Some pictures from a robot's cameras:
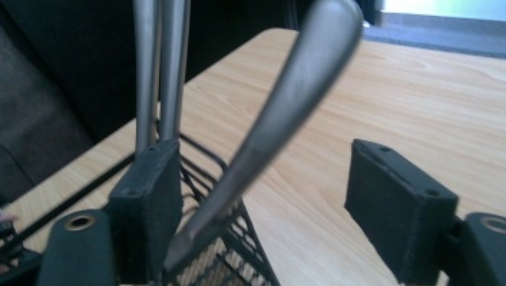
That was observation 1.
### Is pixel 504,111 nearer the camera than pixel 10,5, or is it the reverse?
pixel 504,111

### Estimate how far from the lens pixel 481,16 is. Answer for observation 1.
145.3cm

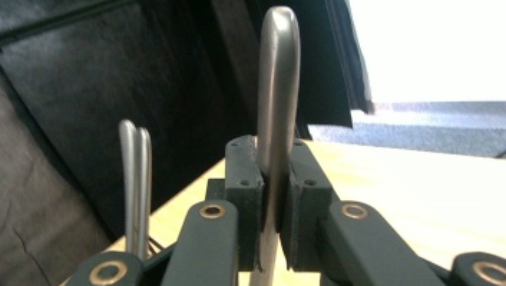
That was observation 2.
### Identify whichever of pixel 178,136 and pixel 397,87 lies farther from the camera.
pixel 397,87

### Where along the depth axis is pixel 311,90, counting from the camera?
152.9cm

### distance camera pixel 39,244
105.5cm

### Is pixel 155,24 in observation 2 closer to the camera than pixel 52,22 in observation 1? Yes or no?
no

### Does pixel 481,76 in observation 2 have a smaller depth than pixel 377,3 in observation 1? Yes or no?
yes

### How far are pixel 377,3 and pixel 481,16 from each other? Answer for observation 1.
50.2cm

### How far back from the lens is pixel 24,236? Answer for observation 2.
102.0cm

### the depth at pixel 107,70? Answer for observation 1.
109.1cm

